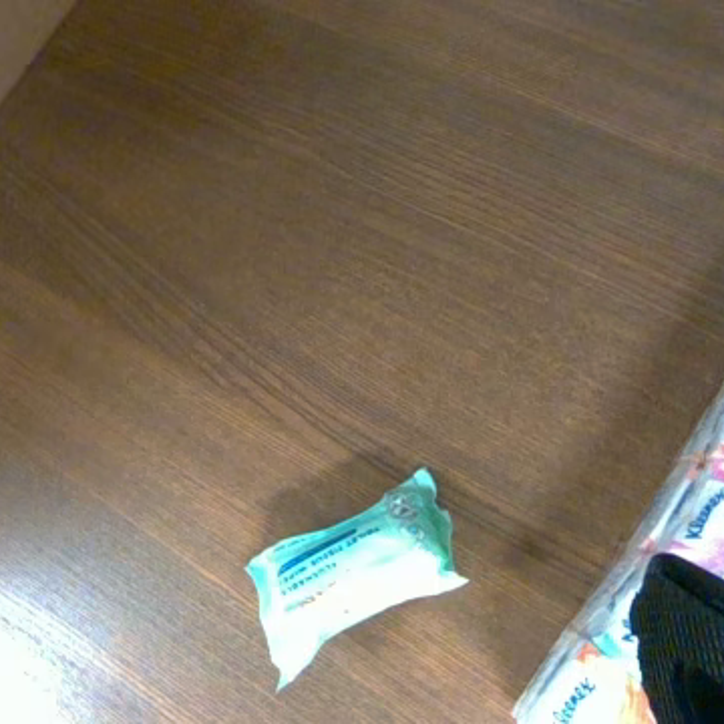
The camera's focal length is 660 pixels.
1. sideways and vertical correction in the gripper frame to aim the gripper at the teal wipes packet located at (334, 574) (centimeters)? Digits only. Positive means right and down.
(0.7, 17.8)
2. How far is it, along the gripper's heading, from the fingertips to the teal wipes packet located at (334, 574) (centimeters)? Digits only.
18.9
